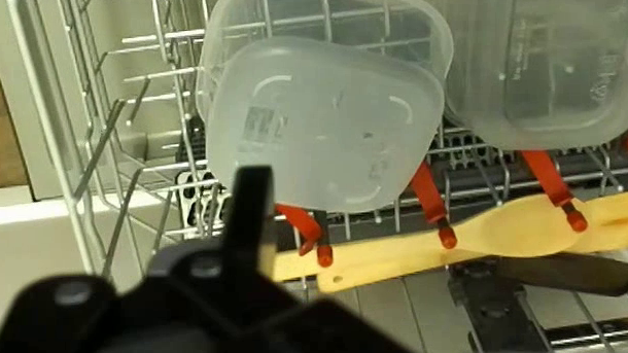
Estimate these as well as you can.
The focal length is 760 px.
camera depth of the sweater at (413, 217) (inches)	no sweater in this image
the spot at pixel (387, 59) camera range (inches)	18
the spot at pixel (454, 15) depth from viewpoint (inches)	19
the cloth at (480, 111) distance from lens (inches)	no cloth in this image
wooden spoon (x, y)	(521, 226)
